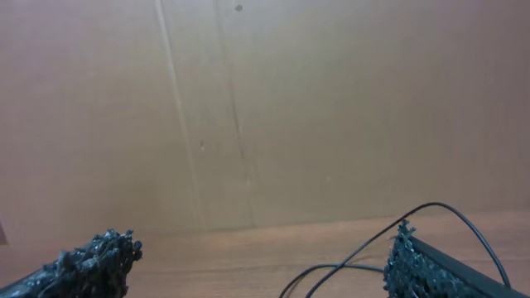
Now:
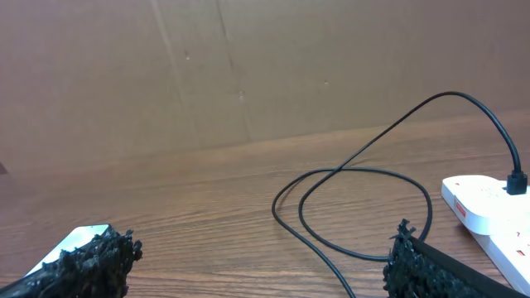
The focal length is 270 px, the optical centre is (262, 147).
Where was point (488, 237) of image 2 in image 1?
out of view
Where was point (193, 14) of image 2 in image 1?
[211, 112]
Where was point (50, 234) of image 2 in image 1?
out of view
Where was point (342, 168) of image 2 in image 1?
[345, 264]
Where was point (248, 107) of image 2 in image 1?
[254, 194]
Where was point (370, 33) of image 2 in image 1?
[366, 136]
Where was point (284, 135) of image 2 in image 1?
[288, 222]
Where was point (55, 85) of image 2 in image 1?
[77, 164]
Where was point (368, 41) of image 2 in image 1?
[365, 143]
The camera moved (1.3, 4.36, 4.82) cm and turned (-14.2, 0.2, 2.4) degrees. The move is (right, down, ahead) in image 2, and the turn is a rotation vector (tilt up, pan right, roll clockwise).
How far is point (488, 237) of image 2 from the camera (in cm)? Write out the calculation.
Match in image 1: out of view, so can't triangulate
Depth by eye ≈ 26.3 cm
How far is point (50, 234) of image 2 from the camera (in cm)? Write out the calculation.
Match in image 1: out of view, so can't triangulate
Depth by eye ≈ 47.8 cm
